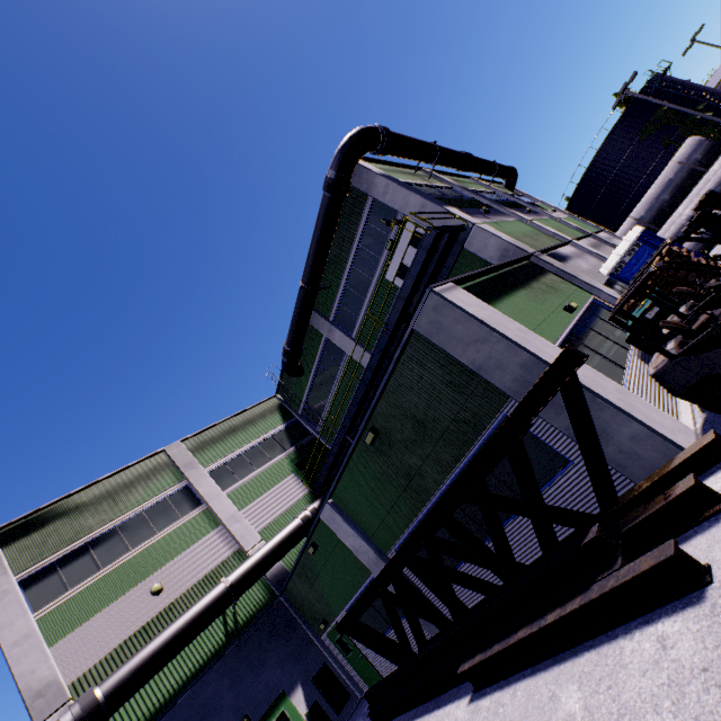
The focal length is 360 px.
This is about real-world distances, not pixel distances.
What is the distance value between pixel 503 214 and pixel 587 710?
20.5m

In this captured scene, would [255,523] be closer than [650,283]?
No

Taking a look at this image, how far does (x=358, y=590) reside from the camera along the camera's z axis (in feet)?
41.6

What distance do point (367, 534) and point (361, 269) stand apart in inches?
485

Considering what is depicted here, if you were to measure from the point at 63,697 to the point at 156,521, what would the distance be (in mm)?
6409

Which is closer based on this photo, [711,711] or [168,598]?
[711,711]

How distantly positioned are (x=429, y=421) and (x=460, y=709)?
533 centimetres

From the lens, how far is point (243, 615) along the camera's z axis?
1556 centimetres

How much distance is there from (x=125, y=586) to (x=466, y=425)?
1618 cm

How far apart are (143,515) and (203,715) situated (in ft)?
27.7

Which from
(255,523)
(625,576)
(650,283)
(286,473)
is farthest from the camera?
(286,473)

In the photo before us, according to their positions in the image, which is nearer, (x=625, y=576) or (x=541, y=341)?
(x=625, y=576)

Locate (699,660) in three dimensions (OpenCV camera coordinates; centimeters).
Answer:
(310, 275, 330)

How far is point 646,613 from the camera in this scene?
4.25 metres

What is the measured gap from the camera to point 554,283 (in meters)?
11.8

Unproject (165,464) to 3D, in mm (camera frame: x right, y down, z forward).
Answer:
(-10607, 5655, 19562)

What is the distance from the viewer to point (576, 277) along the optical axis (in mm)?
12539

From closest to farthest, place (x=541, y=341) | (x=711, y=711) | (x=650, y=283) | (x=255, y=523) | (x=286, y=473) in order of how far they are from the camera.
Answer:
(x=711, y=711)
(x=541, y=341)
(x=650, y=283)
(x=255, y=523)
(x=286, y=473)

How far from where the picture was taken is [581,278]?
1256 centimetres

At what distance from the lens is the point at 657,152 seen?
40781mm

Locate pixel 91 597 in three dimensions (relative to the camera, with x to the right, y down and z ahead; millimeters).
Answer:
(-10755, 9492, 14430)

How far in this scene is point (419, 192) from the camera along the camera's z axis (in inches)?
612

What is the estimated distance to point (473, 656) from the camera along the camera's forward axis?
21.7ft
